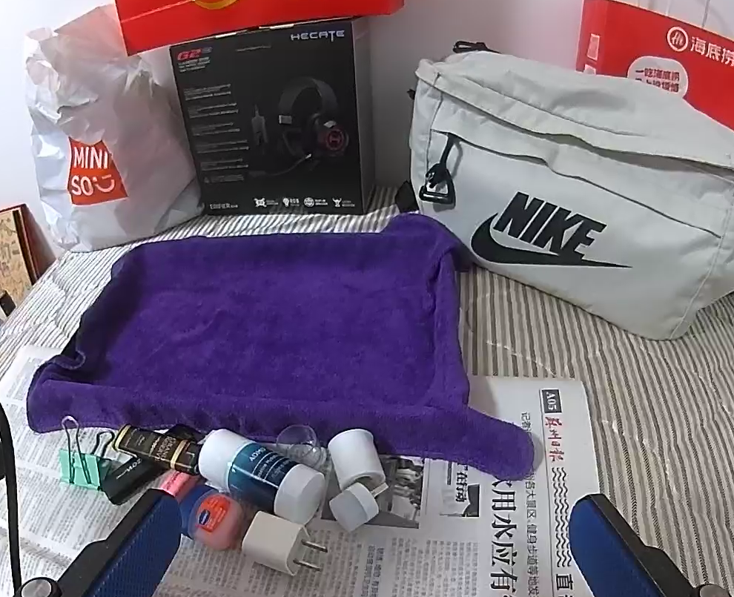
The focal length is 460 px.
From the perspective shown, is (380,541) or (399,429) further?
(399,429)

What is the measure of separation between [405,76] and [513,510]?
48.1cm

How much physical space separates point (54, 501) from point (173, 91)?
1.574ft

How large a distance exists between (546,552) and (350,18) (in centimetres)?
48.7

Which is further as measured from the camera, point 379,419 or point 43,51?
point 43,51

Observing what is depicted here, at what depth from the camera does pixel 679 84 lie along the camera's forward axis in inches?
14.08

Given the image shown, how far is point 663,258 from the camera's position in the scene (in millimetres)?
312

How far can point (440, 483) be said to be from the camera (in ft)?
0.879

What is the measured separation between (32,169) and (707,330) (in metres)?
1.059

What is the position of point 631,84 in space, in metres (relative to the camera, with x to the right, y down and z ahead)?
(0.229, -0.200, 0.326)

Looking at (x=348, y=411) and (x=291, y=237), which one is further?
(x=291, y=237)

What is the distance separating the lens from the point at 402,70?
0.506 metres

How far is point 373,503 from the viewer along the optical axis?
0.246 metres

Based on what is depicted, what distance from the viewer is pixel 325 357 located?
0.357 metres

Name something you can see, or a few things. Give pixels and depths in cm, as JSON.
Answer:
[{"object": "bottle", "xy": [260, 470], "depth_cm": 24.5}, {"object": "adapter", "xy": [278, 543], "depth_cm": 21.8}, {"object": "small orange jar", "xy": [218, 518], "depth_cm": 23.7}]

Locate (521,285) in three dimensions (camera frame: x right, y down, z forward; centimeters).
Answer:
(14.9, -1.5, 42.4)

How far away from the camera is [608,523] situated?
80mm

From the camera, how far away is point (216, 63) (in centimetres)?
44.0
